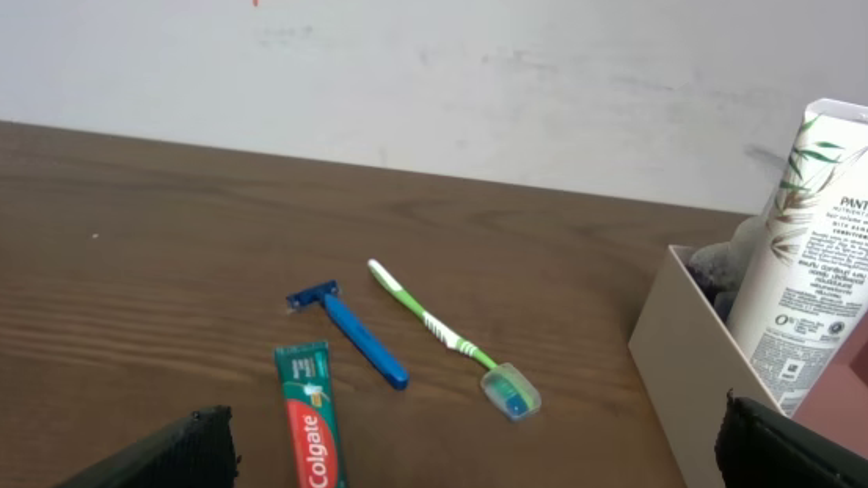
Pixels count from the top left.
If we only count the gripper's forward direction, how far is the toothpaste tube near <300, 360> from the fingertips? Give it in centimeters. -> 18.4
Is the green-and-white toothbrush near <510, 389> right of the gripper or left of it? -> right
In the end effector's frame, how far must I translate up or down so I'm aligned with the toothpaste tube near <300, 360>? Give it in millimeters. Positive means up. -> -130
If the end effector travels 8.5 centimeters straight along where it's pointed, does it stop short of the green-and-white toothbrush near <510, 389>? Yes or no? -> Yes.
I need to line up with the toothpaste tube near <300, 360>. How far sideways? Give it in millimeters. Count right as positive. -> -104
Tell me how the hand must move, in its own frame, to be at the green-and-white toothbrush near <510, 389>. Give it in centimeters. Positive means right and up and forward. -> (2.7, -14.7, 17.6)
